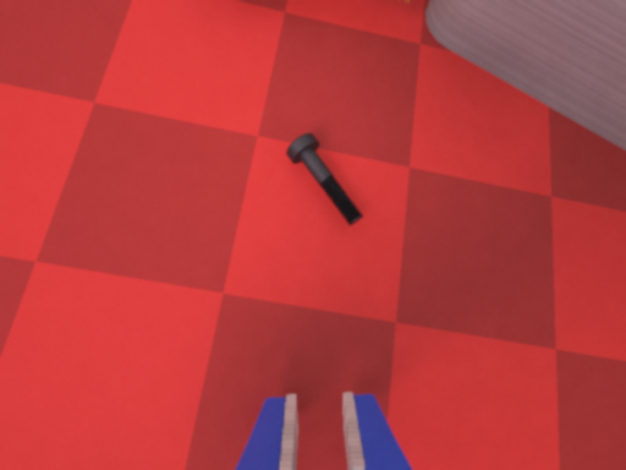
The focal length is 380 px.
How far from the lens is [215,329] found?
9.7 centimetres

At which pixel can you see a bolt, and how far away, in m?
[323,175], 0.104 m

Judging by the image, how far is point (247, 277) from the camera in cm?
10.1

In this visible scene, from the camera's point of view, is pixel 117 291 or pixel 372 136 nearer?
pixel 117 291

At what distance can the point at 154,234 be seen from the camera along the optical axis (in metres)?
0.101

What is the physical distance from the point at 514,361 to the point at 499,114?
78 mm

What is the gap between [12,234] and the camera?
96 millimetres

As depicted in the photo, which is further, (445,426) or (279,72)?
(279,72)

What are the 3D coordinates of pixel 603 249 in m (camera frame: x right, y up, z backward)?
(0.089, -0.004, -0.118)

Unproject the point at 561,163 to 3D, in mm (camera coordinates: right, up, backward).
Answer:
(81, 23, -124)

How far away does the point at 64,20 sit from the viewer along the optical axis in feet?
0.375

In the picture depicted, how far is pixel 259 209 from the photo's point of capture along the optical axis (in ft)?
0.350

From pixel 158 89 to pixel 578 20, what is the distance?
0.389 feet

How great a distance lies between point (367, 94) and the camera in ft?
0.399

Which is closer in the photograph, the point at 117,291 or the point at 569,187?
the point at 117,291

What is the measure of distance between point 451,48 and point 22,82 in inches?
5.19

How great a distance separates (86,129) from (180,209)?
0.035 metres

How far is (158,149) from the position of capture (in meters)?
0.107
